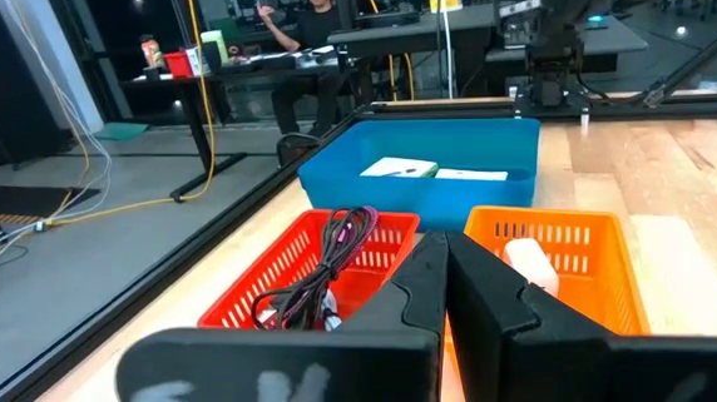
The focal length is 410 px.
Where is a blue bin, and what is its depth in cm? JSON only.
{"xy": [485, 144], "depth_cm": 53.9}
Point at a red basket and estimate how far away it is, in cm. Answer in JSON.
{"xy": [287, 262], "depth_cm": 34.8}
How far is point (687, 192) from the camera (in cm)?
43.9
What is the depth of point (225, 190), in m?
2.72
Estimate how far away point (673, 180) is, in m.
0.46
